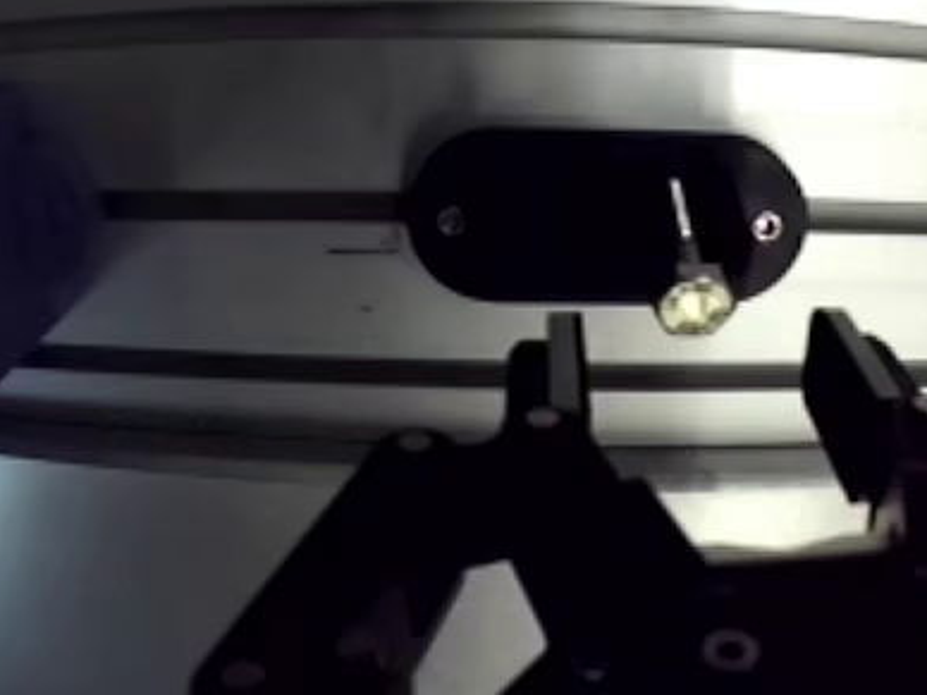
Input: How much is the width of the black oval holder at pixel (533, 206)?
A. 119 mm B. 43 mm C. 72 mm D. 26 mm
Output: B
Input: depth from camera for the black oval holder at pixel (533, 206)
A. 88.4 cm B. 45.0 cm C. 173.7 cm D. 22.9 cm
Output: D
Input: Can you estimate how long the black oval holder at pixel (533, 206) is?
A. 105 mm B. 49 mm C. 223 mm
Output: A
